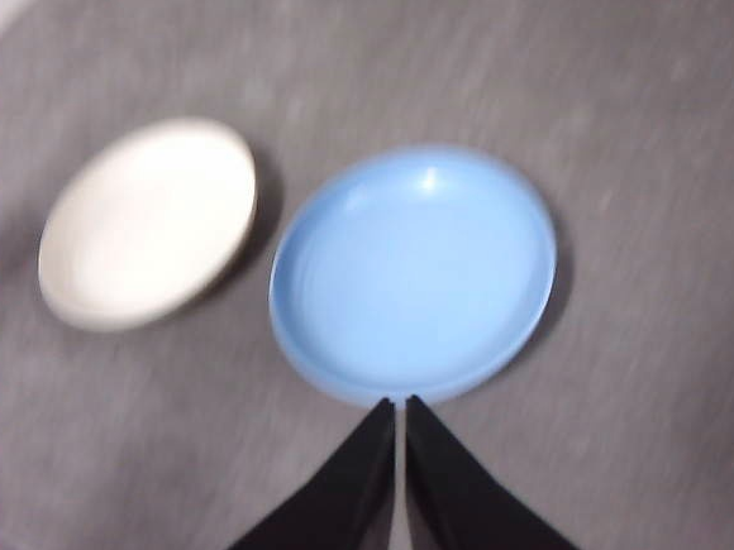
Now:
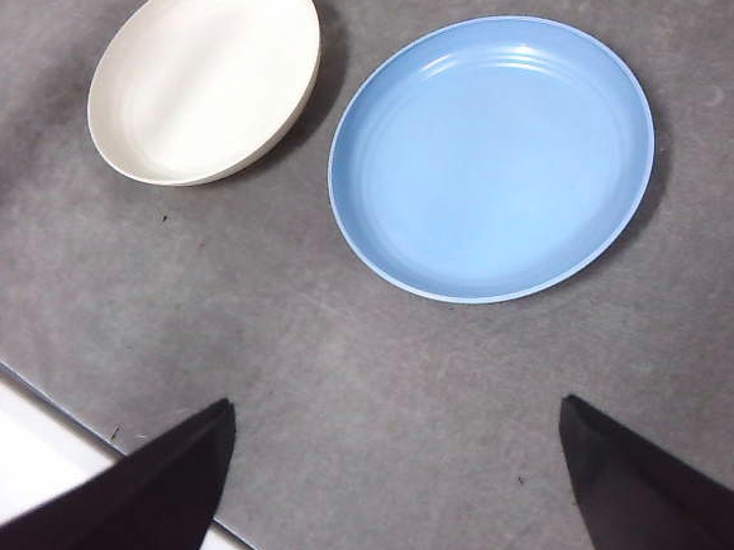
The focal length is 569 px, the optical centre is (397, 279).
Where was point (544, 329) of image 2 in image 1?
[483, 419]
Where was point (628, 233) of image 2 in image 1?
[545, 322]
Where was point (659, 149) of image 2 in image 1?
[563, 248]
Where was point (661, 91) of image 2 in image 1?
[556, 199]
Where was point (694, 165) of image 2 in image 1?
[592, 258]
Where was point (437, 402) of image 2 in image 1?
hidden
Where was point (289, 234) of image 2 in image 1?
[237, 356]
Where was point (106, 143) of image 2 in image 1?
[57, 289]
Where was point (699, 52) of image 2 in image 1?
[582, 165]
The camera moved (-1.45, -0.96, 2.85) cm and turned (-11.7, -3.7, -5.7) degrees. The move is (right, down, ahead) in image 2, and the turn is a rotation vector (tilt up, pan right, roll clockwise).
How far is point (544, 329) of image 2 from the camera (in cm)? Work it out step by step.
In image 1: (483, 419)
Lens distortion: small
Corrected for the turn = (483, 419) rotated by (11.7, 3.7, 5.7) degrees = (509, 311)
Parallax in x = 509 - 544 = -35 px
Pixels from centre = 509 - 397 = 112 px
Depth = (focal length · move right - pixels from centre · move ahead) / parallax = (569 · (-1.45) - 112 · 2.85) / (-35) = (-825.05 - 319.2) / (-35) = -1144.25 / (-35) = 32.7 cm
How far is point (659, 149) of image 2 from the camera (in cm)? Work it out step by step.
In image 1: (563, 248)
Lens distortion: small
Corrected for the turn = (563, 248) rotated by (11.7, 3.7, 5.7) degrees = (618, 146)
Parallax in x = 618 - 659 = -41 px
Pixels from centre = 618 - 397 = 221 px
Depth = (focal length · move right - pixels from centre · move ahead) / parallax = (569 · (-1.45) - 221 · 2.85) / (-41) = (-825.05 - 629.85) / (-41) = -1454.9 / (-41) = 35.5 cm
